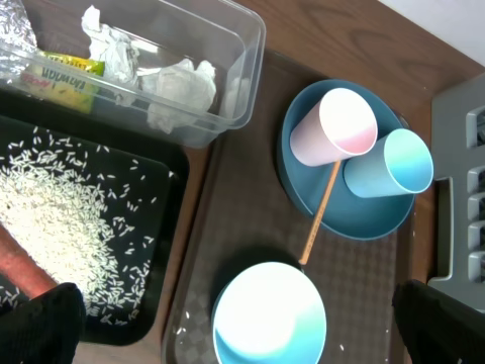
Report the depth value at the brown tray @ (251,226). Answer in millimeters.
378 mm
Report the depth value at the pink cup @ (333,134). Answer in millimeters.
355 mm
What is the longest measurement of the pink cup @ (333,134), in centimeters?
10 cm
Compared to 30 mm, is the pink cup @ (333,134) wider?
yes
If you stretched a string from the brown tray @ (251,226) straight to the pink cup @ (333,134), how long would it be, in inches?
5 in
